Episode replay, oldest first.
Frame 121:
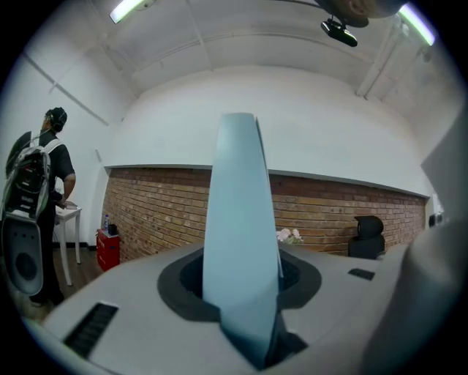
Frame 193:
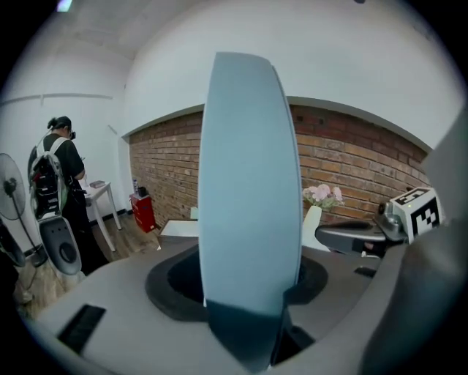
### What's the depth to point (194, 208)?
928 millimetres from the camera.

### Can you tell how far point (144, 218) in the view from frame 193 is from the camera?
Maybe 1267 millimetres.

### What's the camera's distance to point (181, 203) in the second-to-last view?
Close to 889 millimetres.

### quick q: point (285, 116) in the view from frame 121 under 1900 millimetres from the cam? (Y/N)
Y

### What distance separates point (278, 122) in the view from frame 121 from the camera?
Its depth is about 789 millimetres.

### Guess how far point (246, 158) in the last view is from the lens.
64 millimetres from the camera.

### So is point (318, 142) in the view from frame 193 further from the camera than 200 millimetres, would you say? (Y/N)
Y

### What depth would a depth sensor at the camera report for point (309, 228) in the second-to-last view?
Depth: 692 millimetres.

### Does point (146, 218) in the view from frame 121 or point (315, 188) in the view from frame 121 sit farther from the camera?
I'd go with point (146, 218) in the view from frame 121.

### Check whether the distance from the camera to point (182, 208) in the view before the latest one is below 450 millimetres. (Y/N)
N

